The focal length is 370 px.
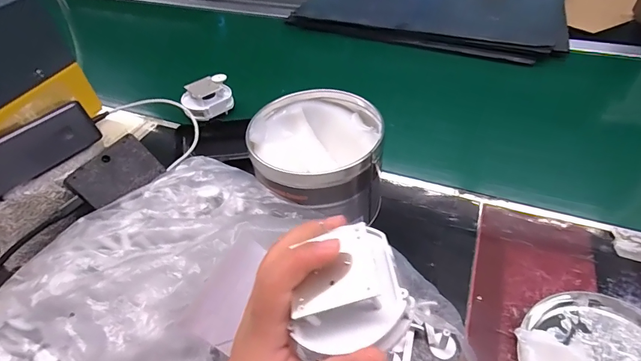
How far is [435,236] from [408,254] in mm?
39

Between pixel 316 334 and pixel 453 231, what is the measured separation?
0.236m

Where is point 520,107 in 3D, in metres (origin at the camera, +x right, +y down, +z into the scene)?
(0.405, -0.148, 0.742)

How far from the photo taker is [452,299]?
1.056ft

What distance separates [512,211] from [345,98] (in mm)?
211

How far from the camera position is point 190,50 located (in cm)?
112.0

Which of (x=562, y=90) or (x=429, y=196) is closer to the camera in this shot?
(x=429, y=196)

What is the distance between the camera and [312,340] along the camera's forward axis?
7.28 inches

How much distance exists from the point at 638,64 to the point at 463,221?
50.5 cm

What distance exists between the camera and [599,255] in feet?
1.124

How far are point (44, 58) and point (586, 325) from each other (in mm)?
674

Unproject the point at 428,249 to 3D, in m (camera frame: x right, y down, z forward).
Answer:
(0.106, 0.067, 0.359)

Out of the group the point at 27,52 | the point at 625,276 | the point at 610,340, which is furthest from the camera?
the point at 27,52

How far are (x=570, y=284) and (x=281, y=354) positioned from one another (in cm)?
27.8

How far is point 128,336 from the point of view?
242 millimetres

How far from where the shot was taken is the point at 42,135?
0.390 m

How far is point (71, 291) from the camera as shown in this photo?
26.8 centimetres

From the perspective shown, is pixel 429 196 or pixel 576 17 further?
pixel 576 17

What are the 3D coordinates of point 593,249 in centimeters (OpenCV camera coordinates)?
(26.1, 6.6, 34.8)

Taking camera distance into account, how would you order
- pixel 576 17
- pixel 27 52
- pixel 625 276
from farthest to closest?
pixel 576 17
pixel 27 52
pixel 625 276

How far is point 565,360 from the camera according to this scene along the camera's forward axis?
25.9cm

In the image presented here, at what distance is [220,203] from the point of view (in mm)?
344
